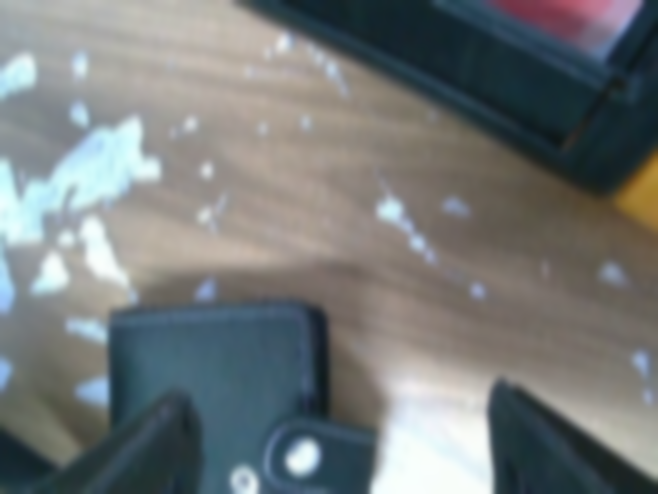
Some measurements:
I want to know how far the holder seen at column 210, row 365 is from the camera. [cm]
Its depth is about 15 cm.
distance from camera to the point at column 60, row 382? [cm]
Depth: 19 cm.
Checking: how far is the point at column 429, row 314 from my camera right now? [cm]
About 15 cm.
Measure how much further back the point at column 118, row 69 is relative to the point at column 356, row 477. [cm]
5 cm more distance.
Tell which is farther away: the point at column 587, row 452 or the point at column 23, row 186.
the point at column 23, row 186
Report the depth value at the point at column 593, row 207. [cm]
Its depth is about 14 cm.
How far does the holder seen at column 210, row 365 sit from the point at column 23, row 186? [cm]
I get 11 cm.
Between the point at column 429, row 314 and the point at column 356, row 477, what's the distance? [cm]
It's about 5 cm.
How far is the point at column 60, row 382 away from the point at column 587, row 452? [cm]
18 cm
